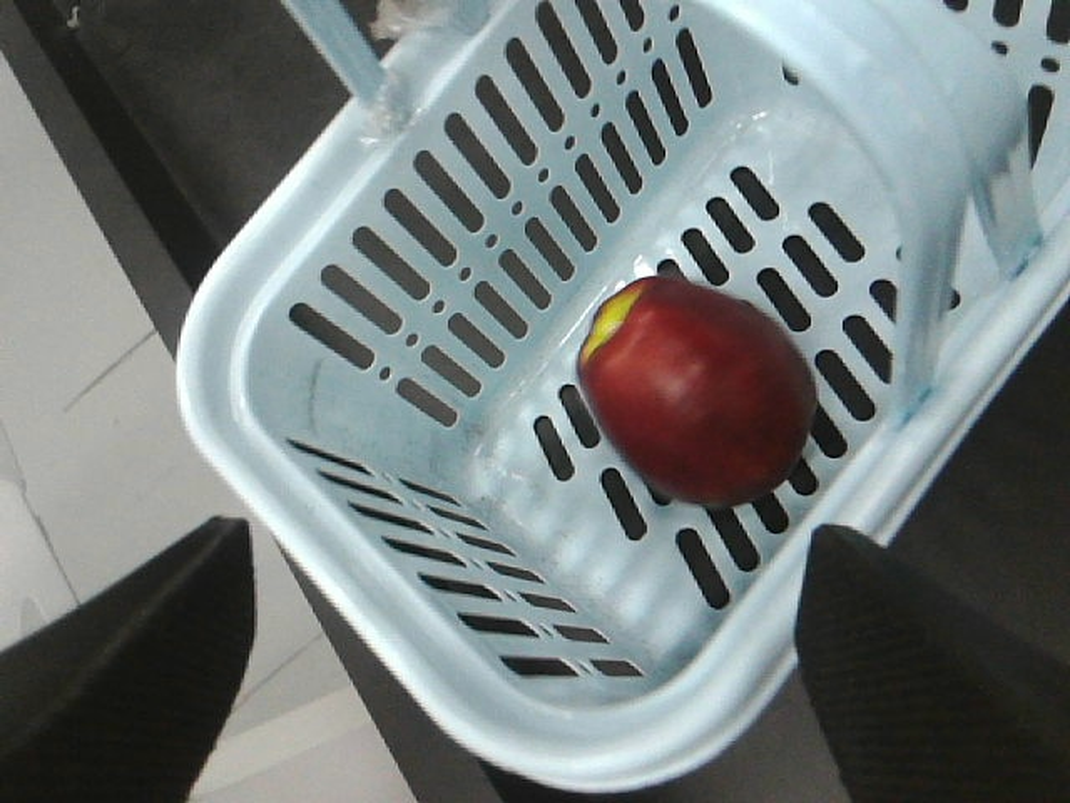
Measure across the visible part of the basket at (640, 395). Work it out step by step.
True size ≈ 21.0 cm
Edges: (181, 395), (990, 395)
Size in pixels = 990 − 181 = 809 px
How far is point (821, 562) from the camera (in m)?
0.106
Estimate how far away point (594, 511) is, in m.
0.332
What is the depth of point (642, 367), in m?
0.269
